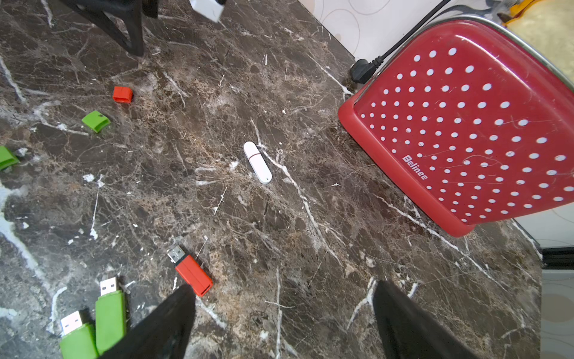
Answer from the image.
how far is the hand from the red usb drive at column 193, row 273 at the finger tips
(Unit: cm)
14.8 cm.
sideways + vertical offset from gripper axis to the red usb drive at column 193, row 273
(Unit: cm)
Left by 9.5 cm, down by 8.2 cm.
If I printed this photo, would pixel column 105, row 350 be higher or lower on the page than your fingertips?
Lower.
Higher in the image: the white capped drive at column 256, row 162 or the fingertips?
The white capped drive at column 256, row 162.
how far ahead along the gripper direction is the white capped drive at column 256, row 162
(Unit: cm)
18.5 cm.
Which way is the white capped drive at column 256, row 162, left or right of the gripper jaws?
Left.
